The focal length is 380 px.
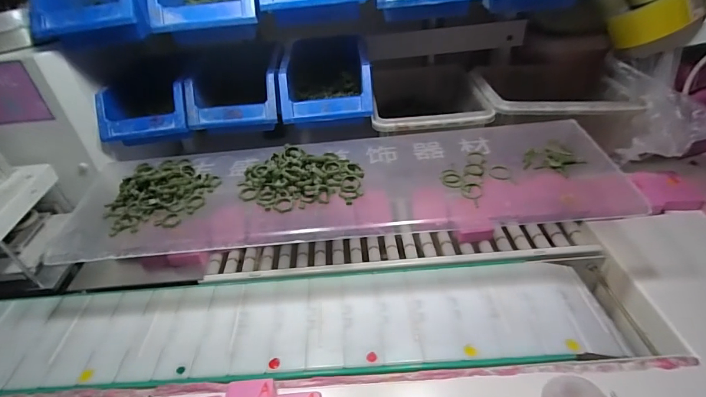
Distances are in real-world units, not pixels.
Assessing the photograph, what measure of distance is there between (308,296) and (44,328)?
298 millimetres

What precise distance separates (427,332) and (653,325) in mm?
239

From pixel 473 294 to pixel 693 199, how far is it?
1.111 ft

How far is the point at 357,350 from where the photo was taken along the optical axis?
377 mm

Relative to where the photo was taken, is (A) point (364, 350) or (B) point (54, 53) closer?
(A) point (364, 350)

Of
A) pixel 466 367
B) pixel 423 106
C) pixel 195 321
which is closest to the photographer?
pixel 466 367

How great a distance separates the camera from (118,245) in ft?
1.288

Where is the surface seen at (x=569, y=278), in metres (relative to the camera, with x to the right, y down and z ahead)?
(0.243, 0.090, 0.439)

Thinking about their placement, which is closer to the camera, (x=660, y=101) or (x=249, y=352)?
(x=249, y=352)

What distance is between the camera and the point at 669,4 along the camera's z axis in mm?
481

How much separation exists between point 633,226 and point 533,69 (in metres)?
0.317

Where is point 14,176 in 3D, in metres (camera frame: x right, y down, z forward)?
(-0.437, -0.028, 0.476)

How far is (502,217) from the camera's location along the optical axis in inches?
20.19

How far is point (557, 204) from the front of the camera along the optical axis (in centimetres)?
50.8

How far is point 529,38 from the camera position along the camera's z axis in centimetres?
64.6

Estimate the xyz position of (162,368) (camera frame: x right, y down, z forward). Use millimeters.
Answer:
(-190, 170, 372)

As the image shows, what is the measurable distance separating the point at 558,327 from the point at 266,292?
0.308 m

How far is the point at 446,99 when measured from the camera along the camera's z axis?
0.656m

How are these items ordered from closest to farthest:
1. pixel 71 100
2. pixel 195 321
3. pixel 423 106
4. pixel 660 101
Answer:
pixel 195 321, pixel 71 100, pixel 660 101, pixel 423 106

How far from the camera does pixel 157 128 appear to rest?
0.503m

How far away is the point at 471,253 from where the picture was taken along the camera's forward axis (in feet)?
1.575

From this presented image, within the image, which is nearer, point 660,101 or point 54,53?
point 54,53

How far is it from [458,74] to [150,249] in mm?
524
